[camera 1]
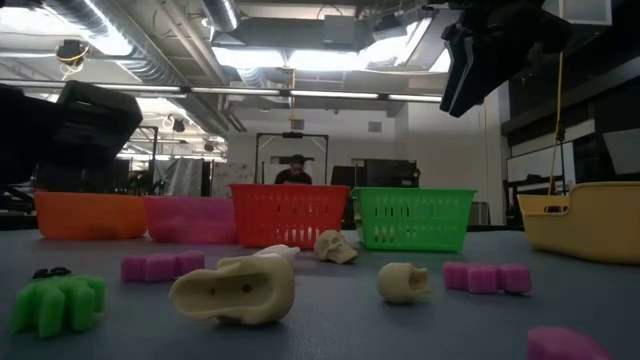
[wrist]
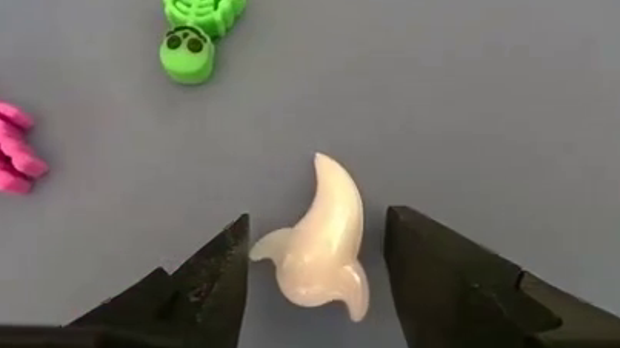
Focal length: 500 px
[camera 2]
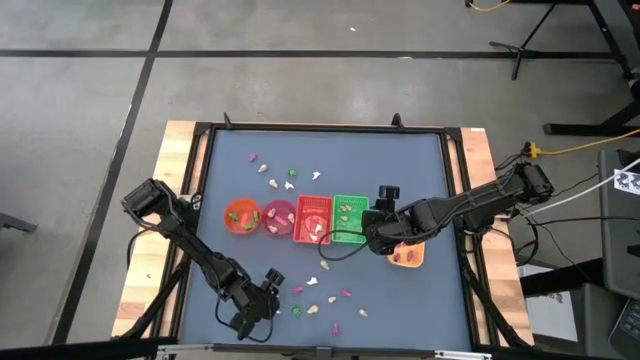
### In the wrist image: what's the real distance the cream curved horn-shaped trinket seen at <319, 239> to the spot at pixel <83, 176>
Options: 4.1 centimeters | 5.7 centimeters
5.7 centimeters

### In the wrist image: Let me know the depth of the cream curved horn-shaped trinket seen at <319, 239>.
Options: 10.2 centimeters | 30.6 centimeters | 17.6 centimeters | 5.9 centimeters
10.2 centimeters

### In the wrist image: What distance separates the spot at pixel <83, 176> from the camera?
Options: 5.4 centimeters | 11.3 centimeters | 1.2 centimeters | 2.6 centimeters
11.3 centimeters

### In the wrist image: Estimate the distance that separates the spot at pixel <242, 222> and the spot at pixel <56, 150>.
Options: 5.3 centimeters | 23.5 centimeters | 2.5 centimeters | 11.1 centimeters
5.3 centimeters

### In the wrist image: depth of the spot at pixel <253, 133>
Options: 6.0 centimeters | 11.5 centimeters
11.5 centimeters

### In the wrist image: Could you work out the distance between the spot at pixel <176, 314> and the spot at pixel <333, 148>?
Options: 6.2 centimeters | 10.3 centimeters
6.2 centimeters

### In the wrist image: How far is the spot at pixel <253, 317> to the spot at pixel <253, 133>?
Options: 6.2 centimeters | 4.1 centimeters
4.1 centimeters

